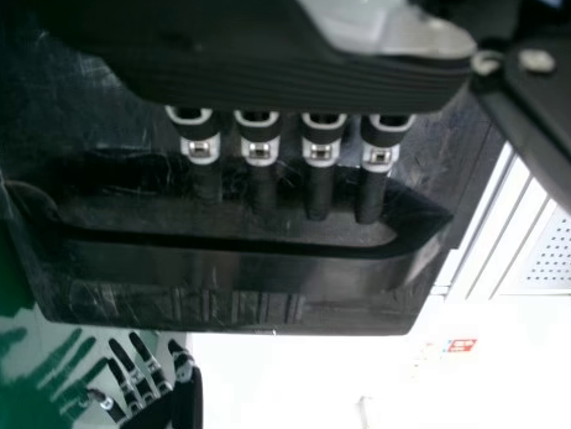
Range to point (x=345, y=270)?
Approx. 23.2 cm
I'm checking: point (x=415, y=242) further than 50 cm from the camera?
No
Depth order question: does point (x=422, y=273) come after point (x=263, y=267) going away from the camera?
Yes
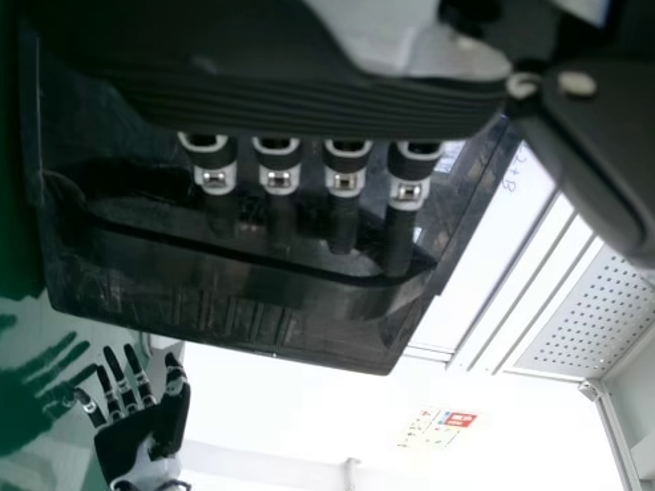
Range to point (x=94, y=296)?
Approx. 31.5 cm
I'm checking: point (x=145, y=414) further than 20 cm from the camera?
Yes
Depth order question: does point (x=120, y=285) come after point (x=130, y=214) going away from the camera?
Yes
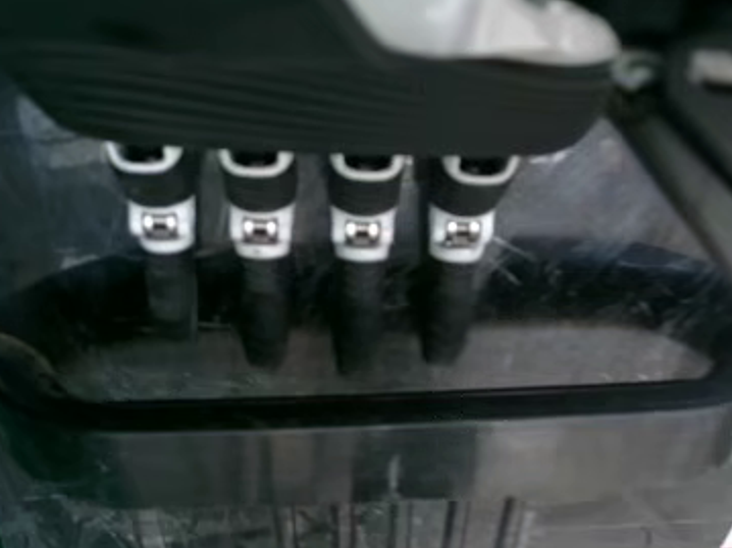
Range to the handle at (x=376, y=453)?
Approx. 18.6 cm
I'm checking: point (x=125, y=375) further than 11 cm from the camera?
Yes
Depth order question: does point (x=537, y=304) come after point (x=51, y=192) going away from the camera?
Yes
